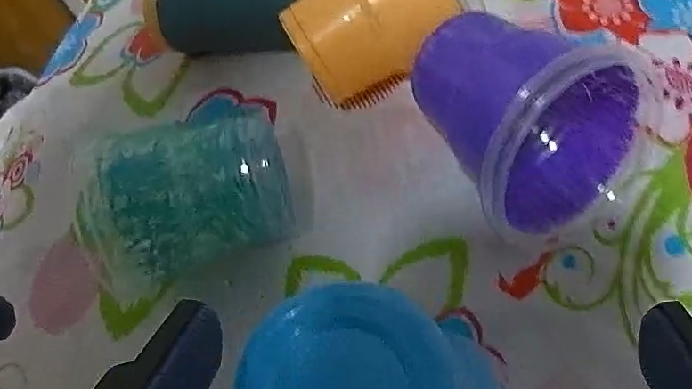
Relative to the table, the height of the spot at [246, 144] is 51mm.
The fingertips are 70mm off the table.
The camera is 194mm above the table.
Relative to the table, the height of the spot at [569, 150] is 19mm.
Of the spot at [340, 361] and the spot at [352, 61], the spot at [340, 361] is higher.
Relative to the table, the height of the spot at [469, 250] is 0mm.
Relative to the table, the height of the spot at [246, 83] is 0mm.
